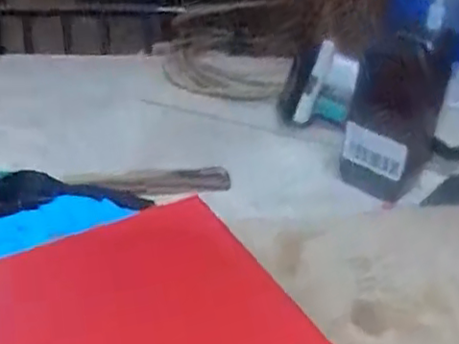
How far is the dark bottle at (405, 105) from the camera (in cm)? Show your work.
Edge pixels: (411, 38), (373, 196)
True size ≈ 12.8 cm
Size in the image = √((411 − 373)² + (196 − 38)²) = 163 px
Focal length ≈ 650 px
Depth = focal length × true size / size in the image = 650 × 12.8 / 163 = 51.0 cm
